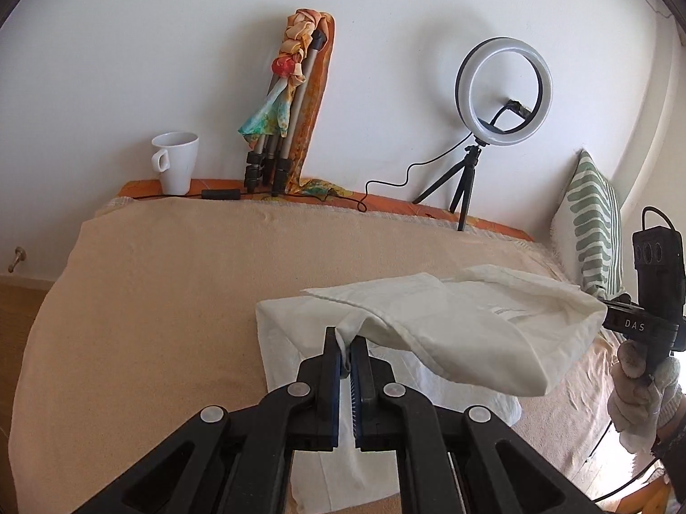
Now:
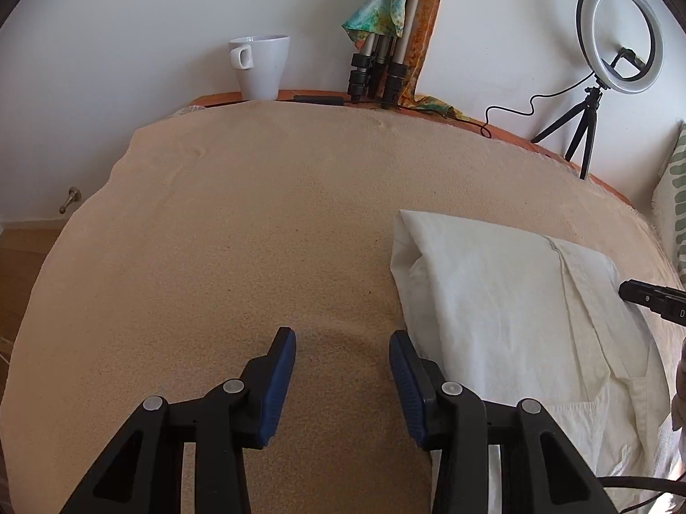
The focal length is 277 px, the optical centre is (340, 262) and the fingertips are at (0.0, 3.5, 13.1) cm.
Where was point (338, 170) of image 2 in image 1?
[227, 268]
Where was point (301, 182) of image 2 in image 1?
[203, 279]
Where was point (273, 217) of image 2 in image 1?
[185, 307]
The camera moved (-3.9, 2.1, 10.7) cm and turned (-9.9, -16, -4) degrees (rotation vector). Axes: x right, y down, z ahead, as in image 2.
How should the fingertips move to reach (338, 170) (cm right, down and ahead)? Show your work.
Match in image 1: (227, 268)
Lens distortion: small
Corrected for the turn = (227, 268) rotated by (9.9, 16, 4) degrees = (311, 216)
Parallax in y = 216 - 170 = 46 px
Pixels from centre = 216 - 262 = -46 px
Depth = (focal length * move down - pixels from centre * move ahead) / parallax = (277 * 2.1 - (-46) * 10.7) / 46 = (581.7 - (-492.2)) / 46 = 1073.9 / 46 = 23.3 cm
Right of the camera: about -0.2 cm
Down from the camera: about -8.0 cm
Offset = (right, down, depth) - fingertips = (-0.2, -8.0, 23.3) - (0.0, 3.5, 13.1) = (-0.2, -11.5, 10.2) cm
Between the fingers? no
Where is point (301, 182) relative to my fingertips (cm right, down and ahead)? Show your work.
Match in image 1: (203, 279)
Lens distortion: too large to triangulate
Estimated depth: about 20.8 cm
Right of the camera: about -3.0 cm
Down from the camera: about -6.2 cm
Offset = (right, down, depth) - fingertips = (-3.0, -6.2, 20.8) - (0.0, 3.5, 13.1) = (-3.0, -9.7, 7.7) cm
Between the fingers? no
